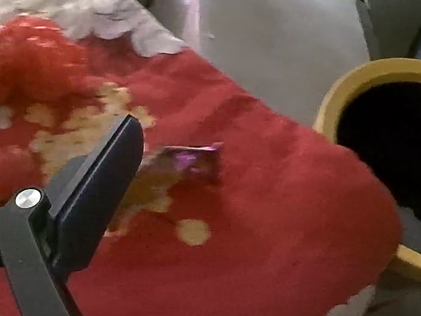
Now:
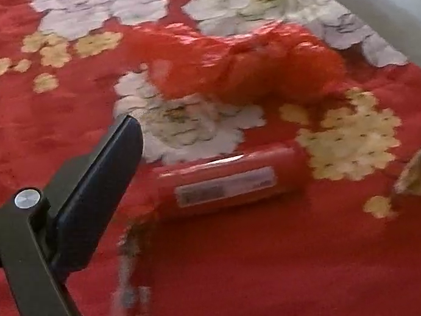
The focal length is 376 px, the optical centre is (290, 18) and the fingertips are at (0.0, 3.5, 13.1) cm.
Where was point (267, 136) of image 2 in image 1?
[7, 140]
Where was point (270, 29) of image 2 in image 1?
[11, 24]
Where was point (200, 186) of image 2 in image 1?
out of view
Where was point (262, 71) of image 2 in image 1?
out of view
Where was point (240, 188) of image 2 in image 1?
out of view
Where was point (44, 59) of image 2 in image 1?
out of view
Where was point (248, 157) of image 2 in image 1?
out of view
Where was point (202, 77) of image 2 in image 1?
out of view
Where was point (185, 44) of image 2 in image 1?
out of view
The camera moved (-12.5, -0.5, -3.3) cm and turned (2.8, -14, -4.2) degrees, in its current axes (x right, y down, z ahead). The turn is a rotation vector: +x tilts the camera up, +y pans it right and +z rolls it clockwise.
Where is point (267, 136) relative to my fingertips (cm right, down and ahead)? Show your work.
Match in image 1: (7, 140)
Lens distortion: too large to triangulate
Depth ~ 25.4 cm
Right of the camera ~ -1.6 cm
Down from the camera ~ 8.3 cm
From the fingertips = (right, down, depth) - fingertips = (-1.6, 8.3, 25.4) - (0.0, 3.5, 13.1) = (-1.6, 4.8, 12.3) cm
Between the fingers? no
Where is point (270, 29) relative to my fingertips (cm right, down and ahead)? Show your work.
Match in image 1: (11, 24)
Lens distortion: too large to triangulate
Depth ~ 28.3 cm
Right of the camera = (x - centre x) * depth / focal length = (270 - 290) * 28.3 / 376 = -1.5 cm
Down from the camera = (y - centre y) * depth / focal length = (29 - 18) * 28.3 / 376 = 0.8 cm
From the fingertips = (right, down, depth) - fingertips = (-1.5, 0.8, 28.3) - (0.0, 3.5, 13.1) = (-1.5, -2.7, 15.2) cm
Between the fingers? no
